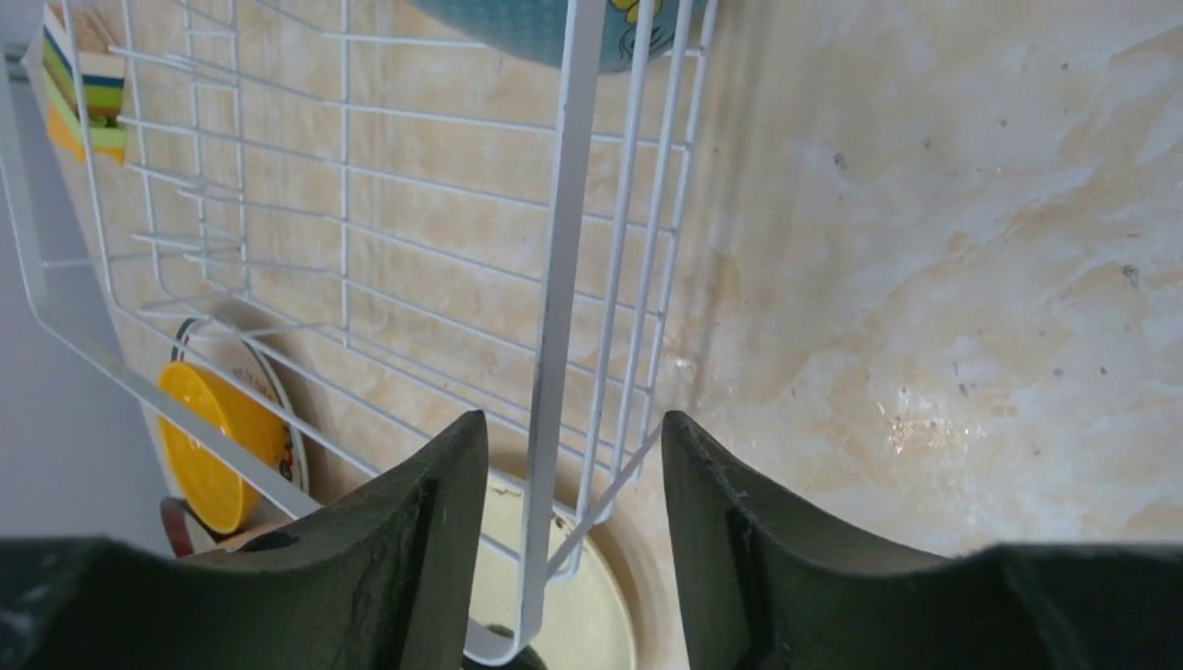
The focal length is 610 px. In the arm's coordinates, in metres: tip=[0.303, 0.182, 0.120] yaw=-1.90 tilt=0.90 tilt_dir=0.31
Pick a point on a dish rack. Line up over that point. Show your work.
Dish rack: pixel (558, 279)
Going straight down, the gripper lands at: (575, 422)
Offset right in the image ~ 0.006 m (measured in the arm's xy plane; from this camera angle, the point appears left of the landing spot)
Offset up in the image ~ 0.036 m
Image right, in the arm's axes = (cos(yaw), sin(yaw)) = (cos(-1.90), sin(-1.90)) = (-0.323, -0.946)
Image up, in the arm's axes = (-sin(yaw), cos(yaw)) = (0.946, -0.323)
Move = offset right * image right + offset up * image up = 0.006 * (-0.323, -0.946) + 0.036 * (0.946, -0.323) = (0.032, -0.017) m
Goal = tip + move = (0.303, 0.182) + (0.032, -0.017) = (0.335, 0.165) m
Distance to move = sqrt(0.032**2 + (-0.017)**2) = 0.036 m
Lined up before the move (within 0.02 m)? 0.036 >= 0.02, so no
